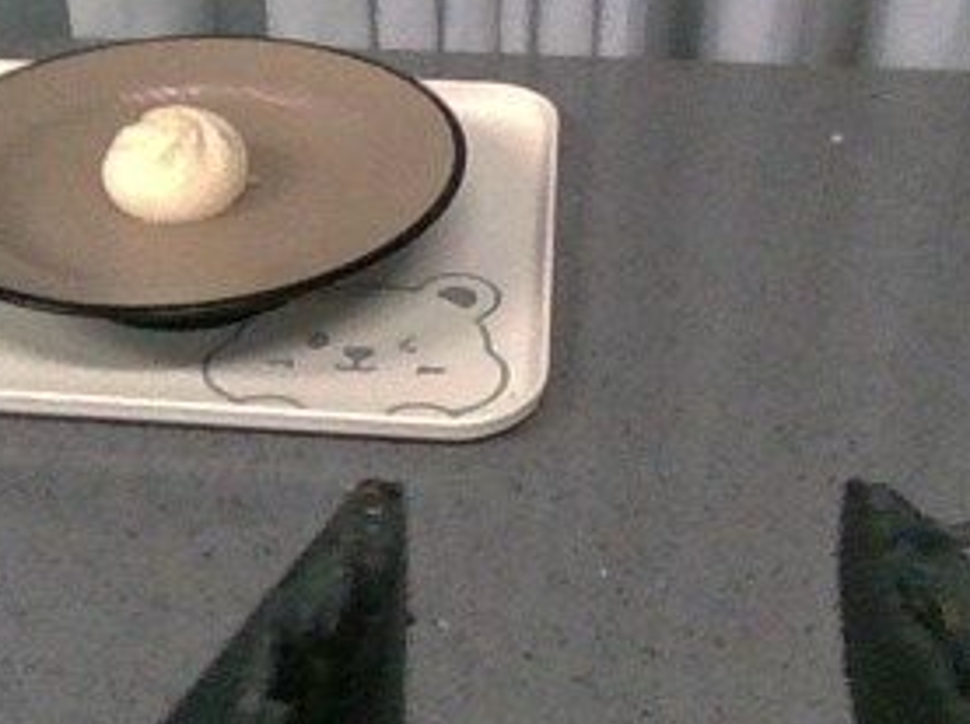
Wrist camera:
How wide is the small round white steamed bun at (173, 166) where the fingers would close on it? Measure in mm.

56mm or so.

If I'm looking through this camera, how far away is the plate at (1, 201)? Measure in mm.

That's 552mm.

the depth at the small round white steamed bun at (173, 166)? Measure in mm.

Maybe 546mm.

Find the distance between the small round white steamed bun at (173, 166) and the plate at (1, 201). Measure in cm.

The distance is about 7.1cm.

